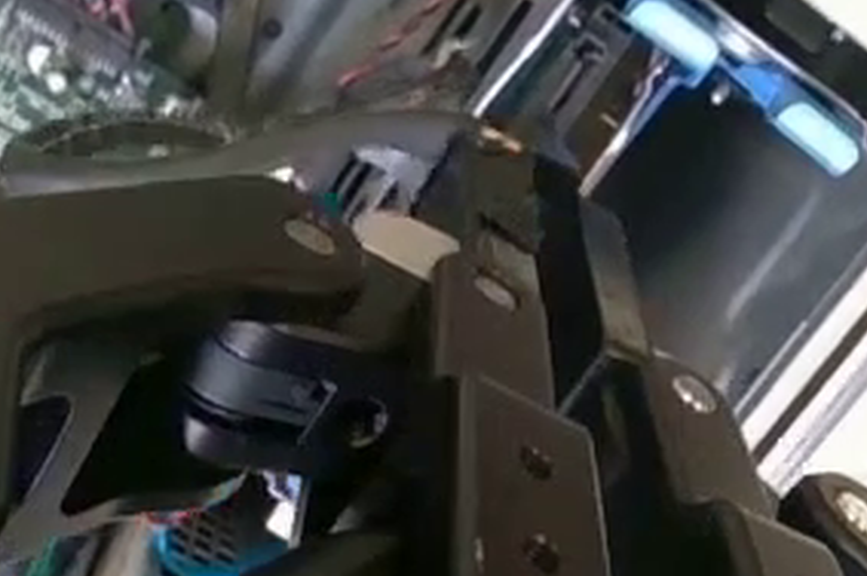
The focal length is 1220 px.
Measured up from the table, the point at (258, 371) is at 25.1 cm.
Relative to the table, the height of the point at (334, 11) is 0.0 cm.
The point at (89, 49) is 1.6 cm above the table.
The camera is 34.8 cm above the table.
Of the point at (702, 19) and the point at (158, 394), the point at (158, 394) is higher.
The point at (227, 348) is 25.1 cm above the table.
